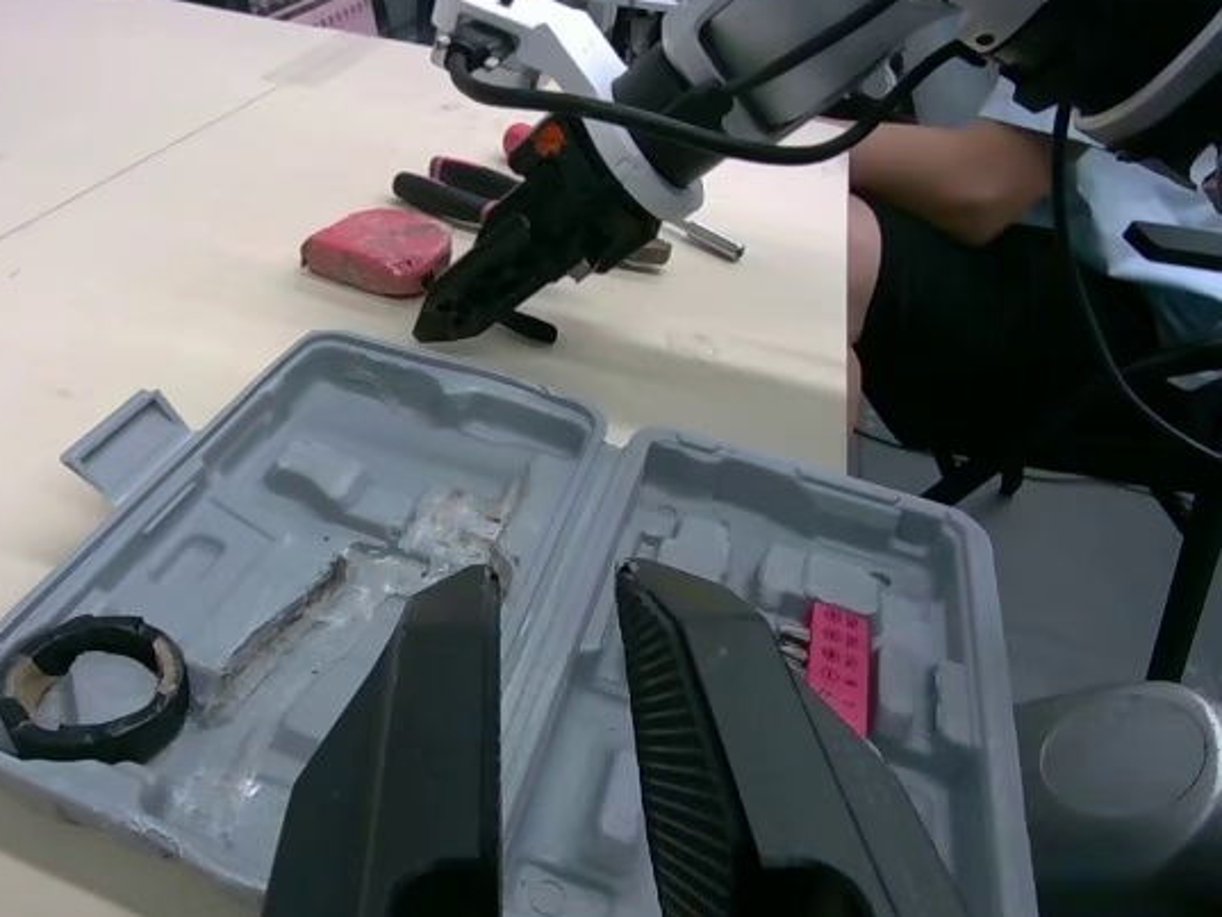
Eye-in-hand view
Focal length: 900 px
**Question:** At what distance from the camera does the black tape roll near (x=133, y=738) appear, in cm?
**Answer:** approx. 20.6 cm

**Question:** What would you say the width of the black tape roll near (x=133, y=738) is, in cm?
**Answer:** approx. 4.3 cm

